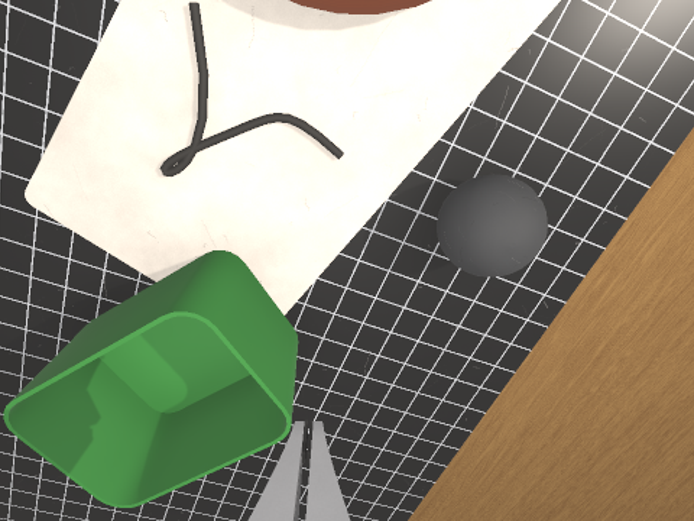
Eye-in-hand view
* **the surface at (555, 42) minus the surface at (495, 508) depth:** -117.3 cm
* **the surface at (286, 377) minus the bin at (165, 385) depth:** -6.8 cm
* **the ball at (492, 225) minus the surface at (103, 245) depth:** -5.2 cm
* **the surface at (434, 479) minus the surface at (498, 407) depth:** -81.4 cm
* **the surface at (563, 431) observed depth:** 128.0 cm
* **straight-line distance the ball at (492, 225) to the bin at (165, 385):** 29.5 cm
